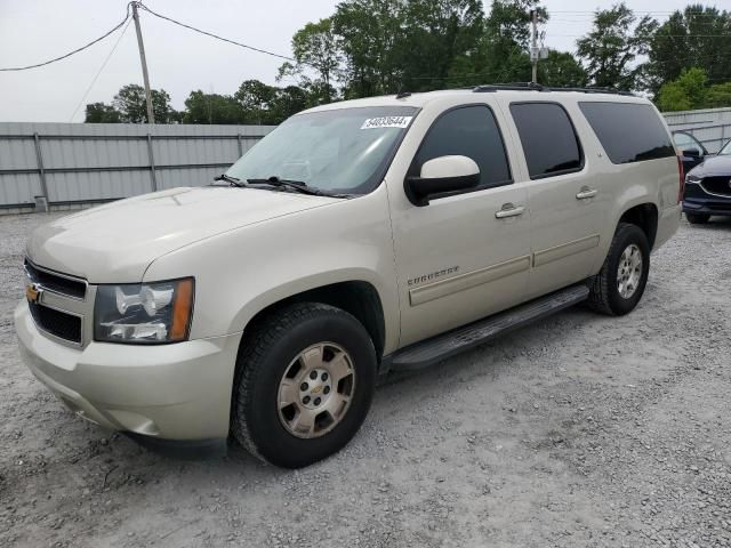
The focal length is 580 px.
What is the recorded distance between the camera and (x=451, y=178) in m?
3.02

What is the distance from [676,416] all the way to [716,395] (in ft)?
1.47

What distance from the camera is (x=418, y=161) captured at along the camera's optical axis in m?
3.21

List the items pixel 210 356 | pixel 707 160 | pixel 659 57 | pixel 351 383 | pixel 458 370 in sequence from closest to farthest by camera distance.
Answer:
pixel 210 356, pixel 351 383, pixel 458 370, pixel 707 160, pixel 659 57

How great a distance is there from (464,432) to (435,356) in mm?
441

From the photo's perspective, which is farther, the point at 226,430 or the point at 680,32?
the point at 680,32

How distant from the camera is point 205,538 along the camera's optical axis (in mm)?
2404

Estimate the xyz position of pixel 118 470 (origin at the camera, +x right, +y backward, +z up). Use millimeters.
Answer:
(-1243, -2900, -990)

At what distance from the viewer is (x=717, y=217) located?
35.7 ft

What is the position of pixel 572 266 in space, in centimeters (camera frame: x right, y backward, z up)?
(155, -431, 6)

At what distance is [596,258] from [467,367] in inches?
56.2

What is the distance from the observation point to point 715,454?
9.46 ft

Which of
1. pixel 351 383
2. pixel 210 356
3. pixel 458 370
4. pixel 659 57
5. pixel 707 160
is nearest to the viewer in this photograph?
pixel 210 356

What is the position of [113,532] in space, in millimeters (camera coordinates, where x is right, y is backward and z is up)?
(-1067, -2445, -1096)

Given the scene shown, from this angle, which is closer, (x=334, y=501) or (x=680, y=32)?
(x=334, y=501)

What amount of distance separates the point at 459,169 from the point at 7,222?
13.4 metres

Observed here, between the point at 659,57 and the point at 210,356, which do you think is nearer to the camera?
the point at 210,356

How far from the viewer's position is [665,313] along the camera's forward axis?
5.08 metres

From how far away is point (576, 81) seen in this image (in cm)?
5650

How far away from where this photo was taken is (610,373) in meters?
3.90

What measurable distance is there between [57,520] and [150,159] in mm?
15019

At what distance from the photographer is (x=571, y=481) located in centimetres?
270

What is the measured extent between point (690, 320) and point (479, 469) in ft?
10.1
